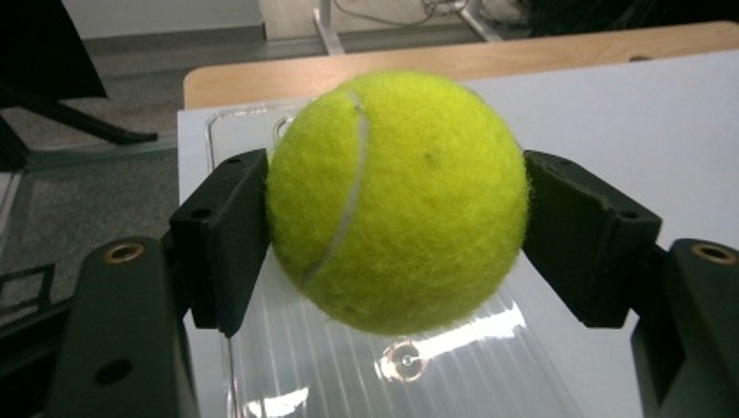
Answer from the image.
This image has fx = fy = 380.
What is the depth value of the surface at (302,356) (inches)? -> around 7.7 inches
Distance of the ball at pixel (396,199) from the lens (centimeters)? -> around 6.4 centimeters
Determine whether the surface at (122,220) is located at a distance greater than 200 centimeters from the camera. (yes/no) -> no
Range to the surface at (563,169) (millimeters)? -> around 93 millimeters
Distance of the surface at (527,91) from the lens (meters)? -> around 0.378 meters
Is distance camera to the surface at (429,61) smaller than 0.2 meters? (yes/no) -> no
